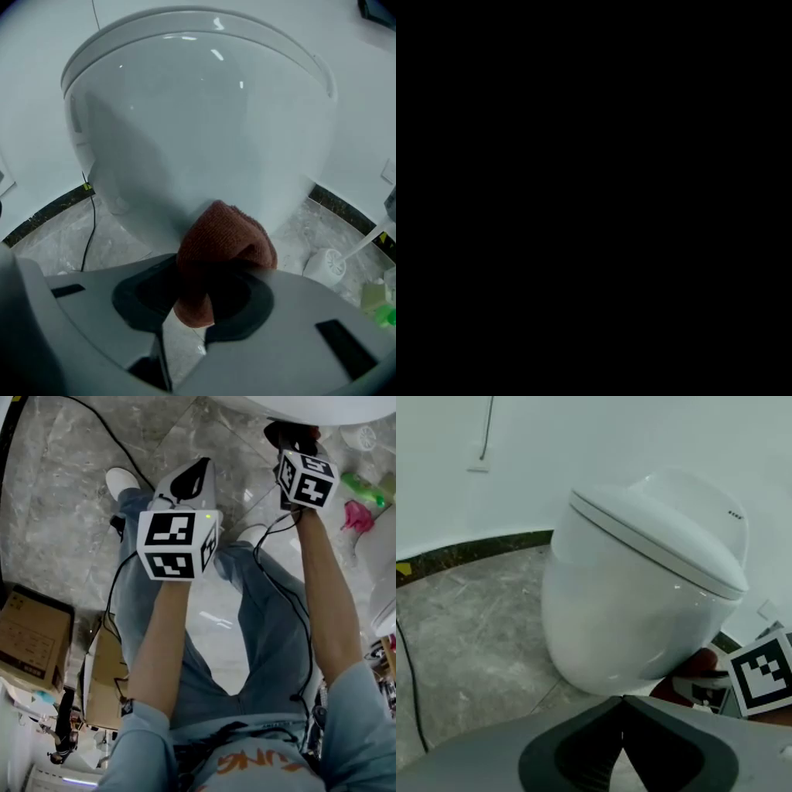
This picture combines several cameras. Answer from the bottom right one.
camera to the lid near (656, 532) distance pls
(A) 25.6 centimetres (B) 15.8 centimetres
B
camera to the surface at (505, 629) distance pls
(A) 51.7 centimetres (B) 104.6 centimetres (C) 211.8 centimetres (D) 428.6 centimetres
A
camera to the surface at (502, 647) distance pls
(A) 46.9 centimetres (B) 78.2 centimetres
A
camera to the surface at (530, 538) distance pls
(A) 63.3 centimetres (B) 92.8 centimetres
B
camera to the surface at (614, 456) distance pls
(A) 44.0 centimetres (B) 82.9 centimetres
B
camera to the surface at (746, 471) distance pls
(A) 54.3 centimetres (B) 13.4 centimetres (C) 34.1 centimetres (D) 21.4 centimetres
A
